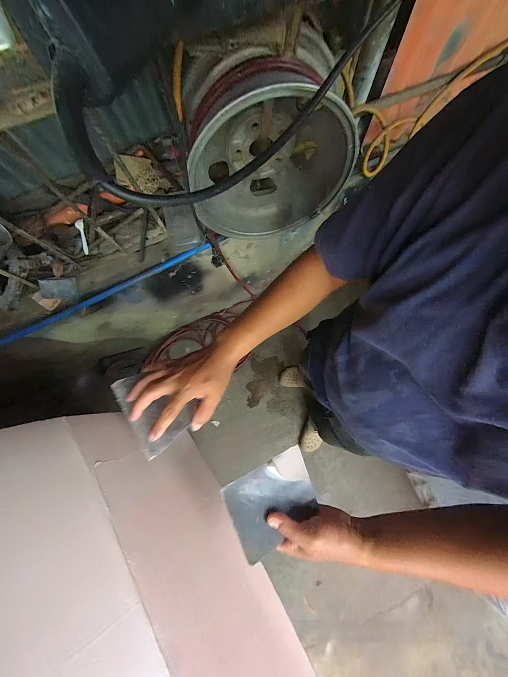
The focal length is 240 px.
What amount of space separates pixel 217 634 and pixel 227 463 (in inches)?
46.25

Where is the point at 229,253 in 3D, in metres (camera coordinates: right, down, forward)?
(-0.097, -0.334, 0.930)

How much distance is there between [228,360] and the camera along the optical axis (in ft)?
1.264

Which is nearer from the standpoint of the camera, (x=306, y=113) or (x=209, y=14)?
(x=209, y=14)

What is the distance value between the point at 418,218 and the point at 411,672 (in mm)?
2431

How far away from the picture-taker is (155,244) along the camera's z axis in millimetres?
806

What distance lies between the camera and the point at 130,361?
1550mm

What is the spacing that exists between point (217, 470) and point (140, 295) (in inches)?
42.54

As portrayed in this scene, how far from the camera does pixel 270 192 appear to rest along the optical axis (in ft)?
2.390

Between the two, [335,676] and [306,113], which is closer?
[306,113]

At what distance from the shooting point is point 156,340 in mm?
1527

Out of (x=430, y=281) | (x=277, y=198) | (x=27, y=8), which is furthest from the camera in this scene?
(x=277, y=198)

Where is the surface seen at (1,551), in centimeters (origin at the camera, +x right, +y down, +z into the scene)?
(-26.0, 21.9, 24.3)

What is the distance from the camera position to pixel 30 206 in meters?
0.737

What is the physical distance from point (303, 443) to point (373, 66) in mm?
1515

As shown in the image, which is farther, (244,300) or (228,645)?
(244,300)

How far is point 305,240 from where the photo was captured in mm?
1096

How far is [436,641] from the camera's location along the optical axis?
1.376 metres

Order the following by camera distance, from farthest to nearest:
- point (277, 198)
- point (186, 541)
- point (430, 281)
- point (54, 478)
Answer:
point (277, 198)
point (186, 541)
point (54, 478)
point (430, 281)

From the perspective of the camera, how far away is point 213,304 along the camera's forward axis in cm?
139.2

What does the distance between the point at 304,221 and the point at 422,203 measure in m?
0.566

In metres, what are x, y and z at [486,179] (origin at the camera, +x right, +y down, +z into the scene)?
(0.172, -0.117, 0.174)

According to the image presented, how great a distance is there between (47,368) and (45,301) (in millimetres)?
735
